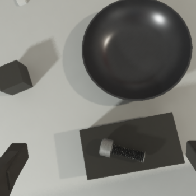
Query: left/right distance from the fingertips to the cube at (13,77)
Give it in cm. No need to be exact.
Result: left: 15 centimetres
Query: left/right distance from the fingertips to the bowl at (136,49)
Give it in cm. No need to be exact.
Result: right: 6 centimetres
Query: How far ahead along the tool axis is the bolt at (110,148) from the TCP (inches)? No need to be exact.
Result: 7 inches
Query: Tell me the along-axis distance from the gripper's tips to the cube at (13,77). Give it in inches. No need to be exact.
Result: 11 inches
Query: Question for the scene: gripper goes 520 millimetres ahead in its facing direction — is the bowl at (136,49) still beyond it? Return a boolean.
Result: false
